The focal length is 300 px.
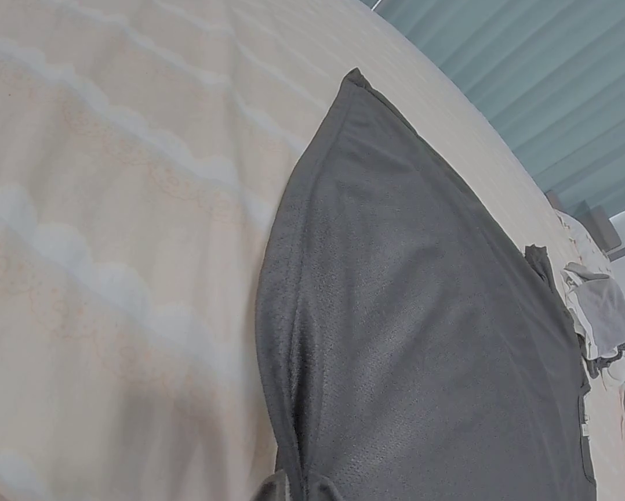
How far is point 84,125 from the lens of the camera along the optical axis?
123 millimetres

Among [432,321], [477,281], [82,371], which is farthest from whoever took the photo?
[477,281]

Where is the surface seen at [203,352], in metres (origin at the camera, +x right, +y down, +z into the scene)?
(-0.041, 0.037, 0.104)

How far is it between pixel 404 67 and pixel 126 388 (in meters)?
0.733

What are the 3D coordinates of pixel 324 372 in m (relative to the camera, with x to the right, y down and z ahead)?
(0.005, 0.051, 0.120)

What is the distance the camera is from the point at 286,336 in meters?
0.117

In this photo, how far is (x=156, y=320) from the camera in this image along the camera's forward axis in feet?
0.328

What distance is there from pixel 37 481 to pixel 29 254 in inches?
3.06

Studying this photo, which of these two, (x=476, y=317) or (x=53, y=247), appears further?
(x=476, y=317)

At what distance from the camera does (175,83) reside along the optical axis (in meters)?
0.174

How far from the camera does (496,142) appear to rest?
89.1 cm

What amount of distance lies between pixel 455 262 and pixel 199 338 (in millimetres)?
209

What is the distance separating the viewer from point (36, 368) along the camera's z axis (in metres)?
0.068

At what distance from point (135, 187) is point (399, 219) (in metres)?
0.168

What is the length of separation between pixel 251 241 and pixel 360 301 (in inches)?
2.47

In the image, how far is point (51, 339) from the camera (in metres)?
0.075

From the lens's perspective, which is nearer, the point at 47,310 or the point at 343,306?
the point at 47,310

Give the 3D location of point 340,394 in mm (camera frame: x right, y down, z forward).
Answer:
(13, 61, 120)

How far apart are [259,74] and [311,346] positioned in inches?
8.78

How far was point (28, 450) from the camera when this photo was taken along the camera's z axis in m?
0.055

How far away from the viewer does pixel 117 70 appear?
15.3cm

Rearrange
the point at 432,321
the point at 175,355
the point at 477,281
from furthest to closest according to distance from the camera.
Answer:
1. the point at 477,281
2. the point at 432,321
3. the point at 175,355

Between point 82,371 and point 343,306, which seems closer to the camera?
point 82,371
